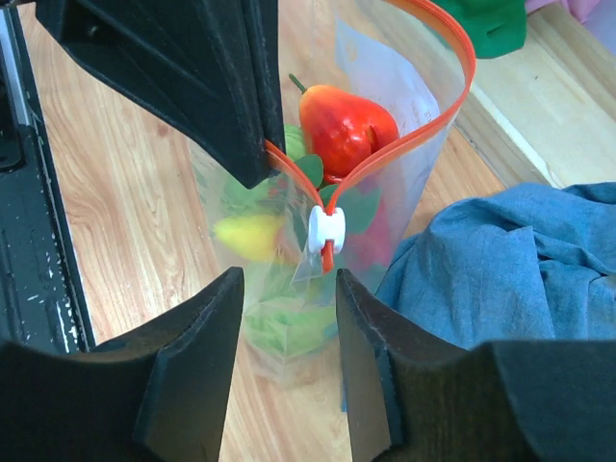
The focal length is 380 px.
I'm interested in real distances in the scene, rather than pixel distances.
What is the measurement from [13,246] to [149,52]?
1.107 feet

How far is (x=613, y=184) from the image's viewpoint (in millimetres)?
339

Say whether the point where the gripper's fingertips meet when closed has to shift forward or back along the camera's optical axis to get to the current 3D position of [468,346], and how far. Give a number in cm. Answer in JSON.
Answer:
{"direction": "forward", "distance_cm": 13.8}

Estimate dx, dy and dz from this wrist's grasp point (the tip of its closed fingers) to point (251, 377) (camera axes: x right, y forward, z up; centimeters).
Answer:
(-4.2, 19.0, -11.6)

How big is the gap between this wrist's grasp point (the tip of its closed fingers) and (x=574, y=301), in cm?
22.9

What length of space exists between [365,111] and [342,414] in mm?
263

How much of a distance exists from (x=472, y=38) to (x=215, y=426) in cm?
59.3

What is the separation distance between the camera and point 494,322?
0.900 feet

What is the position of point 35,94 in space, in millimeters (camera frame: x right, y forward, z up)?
(-304, 416, 150)

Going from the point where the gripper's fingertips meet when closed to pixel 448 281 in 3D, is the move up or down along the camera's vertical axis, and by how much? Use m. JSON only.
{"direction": "down", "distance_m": 0.023}

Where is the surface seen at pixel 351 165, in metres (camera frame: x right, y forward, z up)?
(0.029, 0.236, 0.040)

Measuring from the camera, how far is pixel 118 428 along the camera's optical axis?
0.054 meters

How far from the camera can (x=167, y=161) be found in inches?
16.05

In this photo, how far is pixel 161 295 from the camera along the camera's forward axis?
13.96 inches

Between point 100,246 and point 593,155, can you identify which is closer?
point 100,246

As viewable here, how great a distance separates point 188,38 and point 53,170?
0.358 metres

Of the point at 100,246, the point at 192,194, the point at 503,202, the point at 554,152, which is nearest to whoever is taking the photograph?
the point at 503,202

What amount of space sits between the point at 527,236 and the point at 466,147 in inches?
9.10

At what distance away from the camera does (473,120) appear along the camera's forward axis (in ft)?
1.497

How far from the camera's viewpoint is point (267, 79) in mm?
121

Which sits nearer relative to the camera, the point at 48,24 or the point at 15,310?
the point at 48,24

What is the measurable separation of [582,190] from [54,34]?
430mm

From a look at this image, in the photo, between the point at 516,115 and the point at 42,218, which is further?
the point at 516,115

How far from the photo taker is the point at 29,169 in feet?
1.250

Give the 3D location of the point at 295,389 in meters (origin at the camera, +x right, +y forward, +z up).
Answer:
(-0.009, 0.341, -0.147)

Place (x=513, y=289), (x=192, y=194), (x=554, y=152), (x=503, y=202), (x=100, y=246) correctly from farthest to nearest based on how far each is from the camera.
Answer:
(x=554, y=152) → (x=192, y=194) → (x=100, y=246) → (x=503, y=202) → (x=513, y=289)

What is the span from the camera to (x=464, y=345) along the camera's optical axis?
289 millimetres
